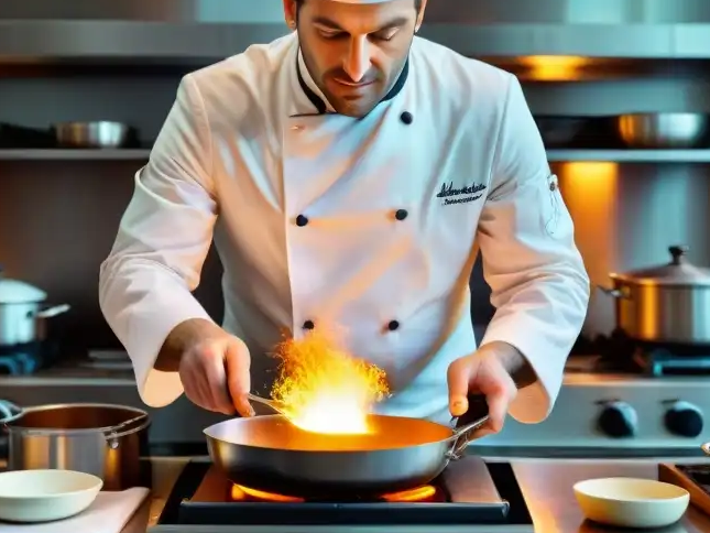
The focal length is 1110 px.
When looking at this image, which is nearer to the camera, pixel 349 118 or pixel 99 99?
pixel 349 118

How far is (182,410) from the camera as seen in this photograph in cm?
303

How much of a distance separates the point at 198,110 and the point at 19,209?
1.45 metres

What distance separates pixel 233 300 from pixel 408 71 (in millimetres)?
630

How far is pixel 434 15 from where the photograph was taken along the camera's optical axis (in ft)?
11.4

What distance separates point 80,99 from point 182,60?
0.49 meters

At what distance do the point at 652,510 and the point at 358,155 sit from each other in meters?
1.01

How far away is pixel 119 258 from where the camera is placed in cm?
209

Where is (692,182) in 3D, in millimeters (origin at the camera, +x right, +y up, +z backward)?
(1063, 265, -3495)

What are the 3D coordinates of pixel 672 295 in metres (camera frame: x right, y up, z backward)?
(0.86, -0.08, -3.03)

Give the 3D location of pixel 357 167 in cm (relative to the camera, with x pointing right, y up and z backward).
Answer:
(0, 20, -226)

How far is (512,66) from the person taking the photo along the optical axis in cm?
330

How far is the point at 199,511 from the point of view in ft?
4.97

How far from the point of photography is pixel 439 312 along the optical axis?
235cm

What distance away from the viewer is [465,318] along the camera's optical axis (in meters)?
2.46

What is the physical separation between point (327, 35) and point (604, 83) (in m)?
1.78

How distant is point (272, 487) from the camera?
1.52m

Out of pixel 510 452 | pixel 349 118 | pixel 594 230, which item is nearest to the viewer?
pixel 349 118

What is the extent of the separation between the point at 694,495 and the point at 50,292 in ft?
7.76

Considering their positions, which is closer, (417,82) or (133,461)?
(133,461)

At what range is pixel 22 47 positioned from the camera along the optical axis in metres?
3.09

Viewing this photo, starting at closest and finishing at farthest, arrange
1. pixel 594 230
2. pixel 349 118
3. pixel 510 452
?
pixel 349 118 → pixel 510 452 → pixel 594 230
